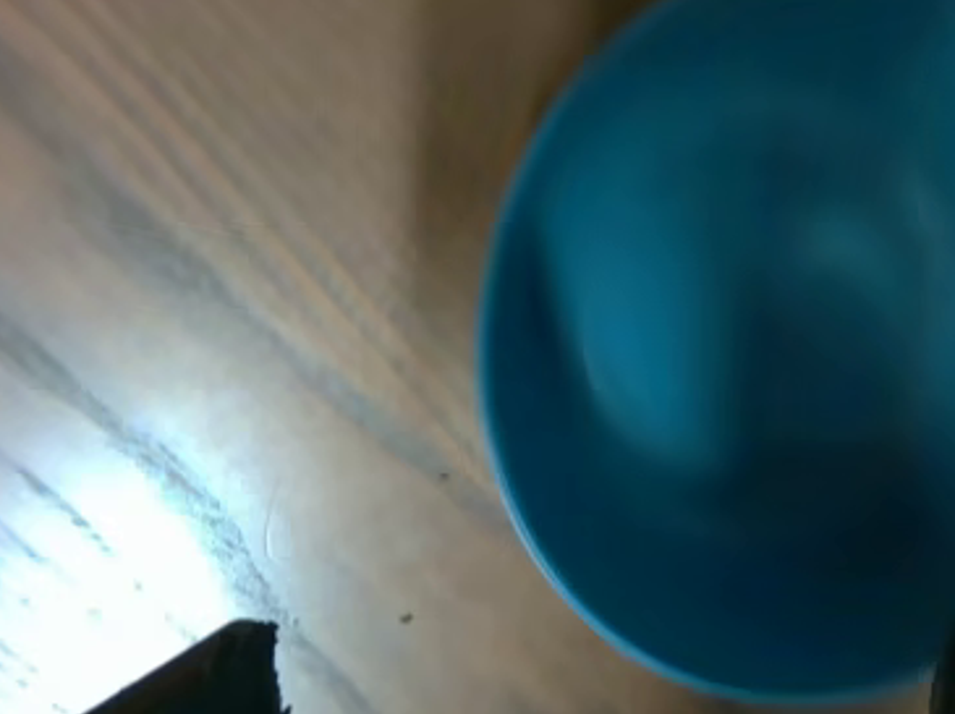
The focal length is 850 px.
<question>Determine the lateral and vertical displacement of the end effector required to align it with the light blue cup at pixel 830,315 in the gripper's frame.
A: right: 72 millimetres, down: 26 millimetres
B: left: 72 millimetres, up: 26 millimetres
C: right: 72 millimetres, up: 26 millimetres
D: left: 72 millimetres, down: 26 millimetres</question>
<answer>A</answer>
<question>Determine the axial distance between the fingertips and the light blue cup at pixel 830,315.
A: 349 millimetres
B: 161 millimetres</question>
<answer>B</answer>
